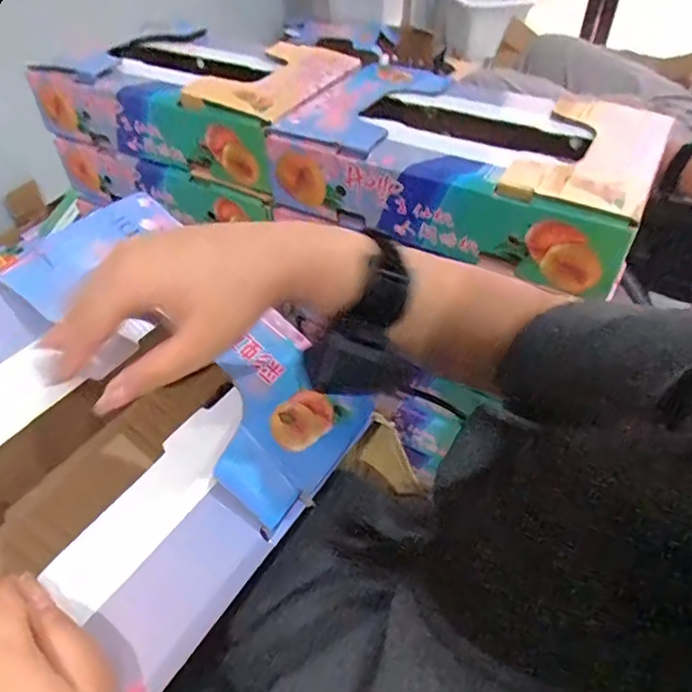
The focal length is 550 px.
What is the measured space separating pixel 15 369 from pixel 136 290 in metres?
0.117

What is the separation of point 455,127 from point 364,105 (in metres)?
0.126

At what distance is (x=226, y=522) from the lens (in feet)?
1.149

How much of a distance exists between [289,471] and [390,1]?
1745 millimetres

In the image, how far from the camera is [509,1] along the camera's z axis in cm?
191.5

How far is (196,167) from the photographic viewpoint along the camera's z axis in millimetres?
725

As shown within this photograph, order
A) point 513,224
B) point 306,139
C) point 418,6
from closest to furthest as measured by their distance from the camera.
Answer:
point 513,224
point 306,139
point 418,6

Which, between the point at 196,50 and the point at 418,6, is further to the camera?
the point at 418,6

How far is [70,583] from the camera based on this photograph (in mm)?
304

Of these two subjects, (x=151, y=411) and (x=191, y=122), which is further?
(x=191, y=122)

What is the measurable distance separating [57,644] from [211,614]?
86 millimetres

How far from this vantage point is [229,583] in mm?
340

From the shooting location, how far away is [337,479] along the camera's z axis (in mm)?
424

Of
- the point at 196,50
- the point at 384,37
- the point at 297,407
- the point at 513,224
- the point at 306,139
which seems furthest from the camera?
the point at 384,37

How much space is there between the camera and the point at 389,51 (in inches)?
65.69

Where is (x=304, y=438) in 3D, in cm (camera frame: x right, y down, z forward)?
(-2.9, 6.4, 38.6)

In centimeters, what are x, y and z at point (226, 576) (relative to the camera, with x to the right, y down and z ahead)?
(-7.4, 14.2, 34.1)

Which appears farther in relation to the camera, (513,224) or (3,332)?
(513,224)

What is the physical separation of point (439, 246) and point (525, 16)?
1.746 meters

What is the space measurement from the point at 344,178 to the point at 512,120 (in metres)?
0.225

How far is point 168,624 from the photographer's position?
12.50 inches

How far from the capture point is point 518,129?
0.670 m

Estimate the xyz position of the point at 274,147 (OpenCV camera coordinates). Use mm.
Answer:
(-81, -225, 625)
